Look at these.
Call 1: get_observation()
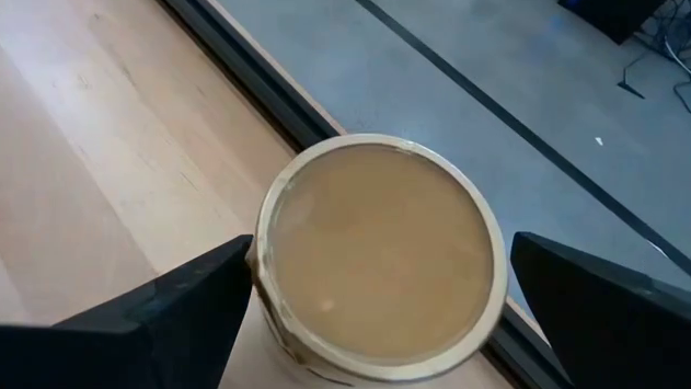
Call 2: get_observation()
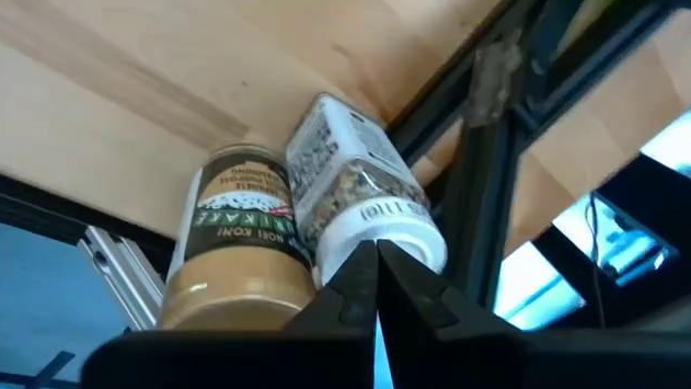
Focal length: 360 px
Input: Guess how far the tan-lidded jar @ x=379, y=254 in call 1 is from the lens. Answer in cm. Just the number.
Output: 8.6
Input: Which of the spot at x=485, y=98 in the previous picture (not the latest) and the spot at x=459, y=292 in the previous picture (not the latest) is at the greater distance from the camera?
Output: spot at x=485, y=98 in the previous picture (not the latest)
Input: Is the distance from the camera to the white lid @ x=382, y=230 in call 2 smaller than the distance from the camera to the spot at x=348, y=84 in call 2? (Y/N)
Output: Y
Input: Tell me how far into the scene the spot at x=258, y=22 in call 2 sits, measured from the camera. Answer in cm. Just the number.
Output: 16.9
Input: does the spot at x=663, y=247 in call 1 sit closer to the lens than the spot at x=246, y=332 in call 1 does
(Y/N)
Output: N
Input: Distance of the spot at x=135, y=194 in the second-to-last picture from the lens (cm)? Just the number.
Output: 18.7
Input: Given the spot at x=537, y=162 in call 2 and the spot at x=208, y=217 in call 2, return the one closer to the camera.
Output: spot at x=208, y=217 in call 2
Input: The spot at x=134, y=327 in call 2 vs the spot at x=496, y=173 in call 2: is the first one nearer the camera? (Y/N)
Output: N
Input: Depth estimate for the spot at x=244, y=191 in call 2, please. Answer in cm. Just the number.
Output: 16.2
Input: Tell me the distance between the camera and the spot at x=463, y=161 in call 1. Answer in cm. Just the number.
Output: 139.1
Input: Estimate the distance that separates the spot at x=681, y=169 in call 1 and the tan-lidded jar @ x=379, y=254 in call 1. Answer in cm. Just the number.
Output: 216.7
